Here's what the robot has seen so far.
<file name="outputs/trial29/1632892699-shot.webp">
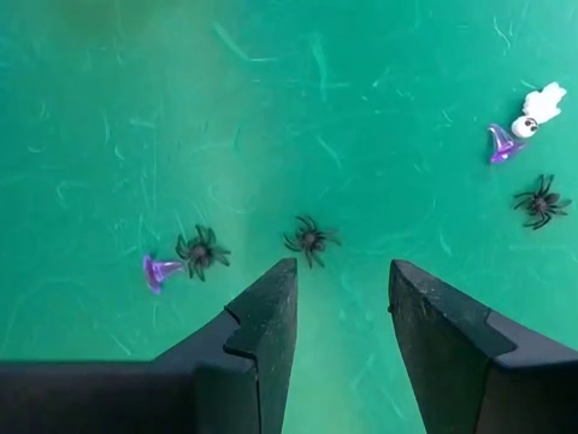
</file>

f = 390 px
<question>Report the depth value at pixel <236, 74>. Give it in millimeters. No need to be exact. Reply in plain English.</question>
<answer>Pixel <236, 74> appears at a camera distance of 241 millimeters.</answer>
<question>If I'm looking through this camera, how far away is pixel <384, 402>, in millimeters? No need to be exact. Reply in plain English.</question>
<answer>From where the picture was taken, pixel <384, 402> is about 244 millimeters away.</answer>
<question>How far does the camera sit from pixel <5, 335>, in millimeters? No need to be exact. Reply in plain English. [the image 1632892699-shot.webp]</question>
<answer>Pixel <5, 335> is at a depth of 261 millimeters.</answer>
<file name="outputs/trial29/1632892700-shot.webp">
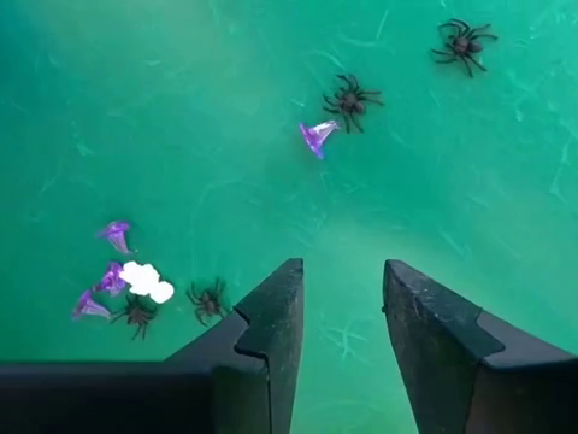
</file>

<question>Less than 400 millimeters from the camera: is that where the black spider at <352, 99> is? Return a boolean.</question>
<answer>True</answer>
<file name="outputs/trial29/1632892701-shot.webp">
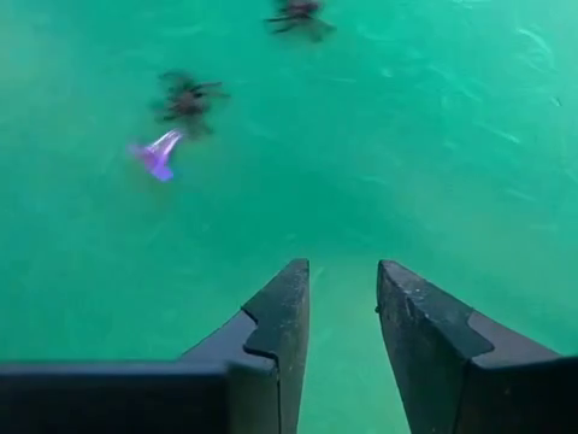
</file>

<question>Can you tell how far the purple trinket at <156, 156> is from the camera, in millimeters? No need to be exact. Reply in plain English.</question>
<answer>The camera is separated from the purple trinket at <156, 156> by 190 millimeters.</answer>
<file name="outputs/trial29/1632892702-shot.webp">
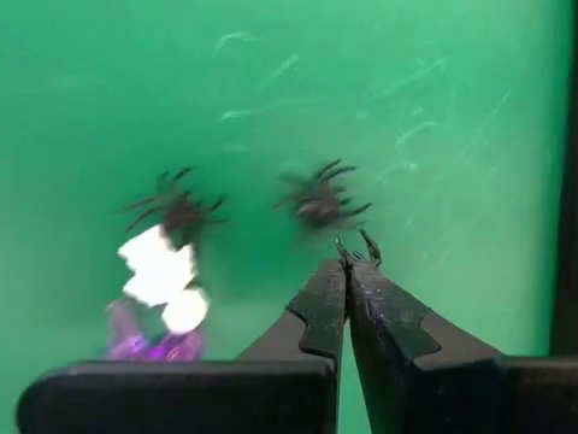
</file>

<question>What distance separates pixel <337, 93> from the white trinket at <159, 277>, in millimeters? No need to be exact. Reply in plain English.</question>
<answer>distance from pixel <337, 93> to the white trinket at <159, 277> is roughly 89 millimeters</answer>
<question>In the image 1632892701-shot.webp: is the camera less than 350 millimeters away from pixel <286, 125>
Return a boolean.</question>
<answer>True</answer>
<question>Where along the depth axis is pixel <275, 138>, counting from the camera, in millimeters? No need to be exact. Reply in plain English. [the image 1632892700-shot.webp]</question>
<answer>The camera depth at pixel <275, 138> is 238 millimeters.</answer>
